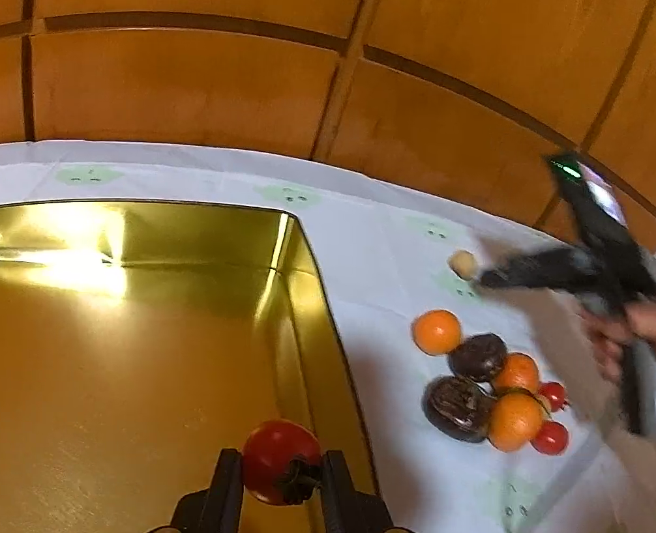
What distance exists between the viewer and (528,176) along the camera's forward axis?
561 millimetres

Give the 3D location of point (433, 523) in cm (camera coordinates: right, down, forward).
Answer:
(6.4, 13.9, 18.5)

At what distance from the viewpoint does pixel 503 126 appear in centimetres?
50.6

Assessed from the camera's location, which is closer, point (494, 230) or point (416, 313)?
point (416, 313)

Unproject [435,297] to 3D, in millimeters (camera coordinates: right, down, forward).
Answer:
(98, 25, 356)

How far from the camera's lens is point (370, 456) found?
5.68 inches

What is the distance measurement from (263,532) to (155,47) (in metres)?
0.48

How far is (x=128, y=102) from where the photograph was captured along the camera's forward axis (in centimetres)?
41.7

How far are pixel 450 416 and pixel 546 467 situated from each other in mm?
108

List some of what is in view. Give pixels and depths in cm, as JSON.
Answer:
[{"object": "orange wood-panelled wall", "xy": [185, 32], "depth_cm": 38.0}, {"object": "red tomato", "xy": [281, 460], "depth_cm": 10.6}]

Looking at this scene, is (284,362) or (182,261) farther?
(182,261)

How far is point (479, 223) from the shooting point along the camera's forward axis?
52.9 cm

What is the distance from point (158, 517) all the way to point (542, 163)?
2.103 feet

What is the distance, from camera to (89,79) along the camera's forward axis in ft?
1.26

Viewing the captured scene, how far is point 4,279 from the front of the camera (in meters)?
0.22

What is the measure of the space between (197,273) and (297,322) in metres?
0.08

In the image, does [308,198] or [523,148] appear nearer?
[308,198]

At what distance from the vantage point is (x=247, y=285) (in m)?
0.28
